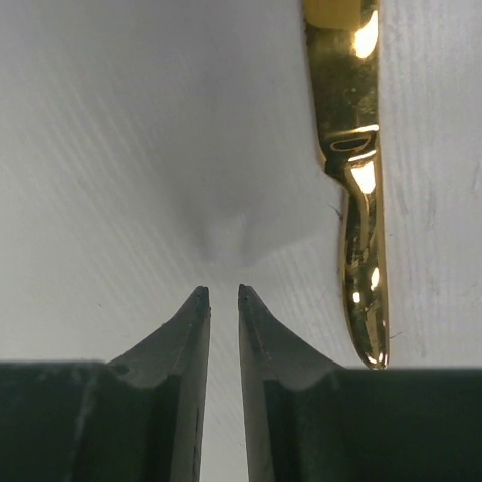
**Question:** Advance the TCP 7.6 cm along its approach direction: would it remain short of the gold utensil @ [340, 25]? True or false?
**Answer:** false

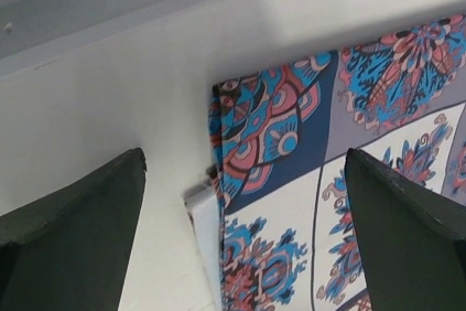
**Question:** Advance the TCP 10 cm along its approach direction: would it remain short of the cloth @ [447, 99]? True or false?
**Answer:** false

